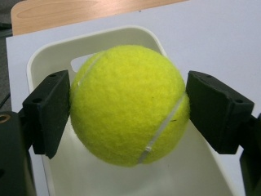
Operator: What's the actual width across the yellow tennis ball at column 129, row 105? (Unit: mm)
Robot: Around 66 mm, I'd say.
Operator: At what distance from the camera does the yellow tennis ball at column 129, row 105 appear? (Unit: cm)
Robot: Close to 8.6 cm.
